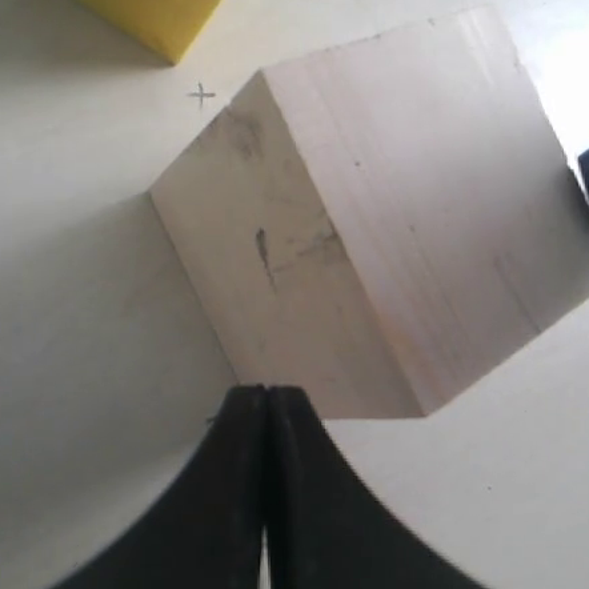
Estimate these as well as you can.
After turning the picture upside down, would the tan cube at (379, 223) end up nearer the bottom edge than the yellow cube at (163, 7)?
no
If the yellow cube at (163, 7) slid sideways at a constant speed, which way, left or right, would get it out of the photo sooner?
left
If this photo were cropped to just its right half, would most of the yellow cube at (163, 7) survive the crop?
no
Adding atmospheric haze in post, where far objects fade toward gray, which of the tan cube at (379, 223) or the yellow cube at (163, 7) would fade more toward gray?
the yellow cube
